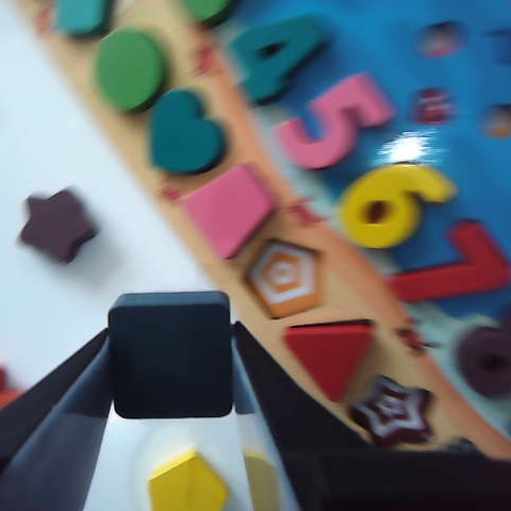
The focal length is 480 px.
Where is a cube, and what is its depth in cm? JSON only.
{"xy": [169, 355], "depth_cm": 12.7}
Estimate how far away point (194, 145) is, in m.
0.209
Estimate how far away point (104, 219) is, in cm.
23.0
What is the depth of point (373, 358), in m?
0.205
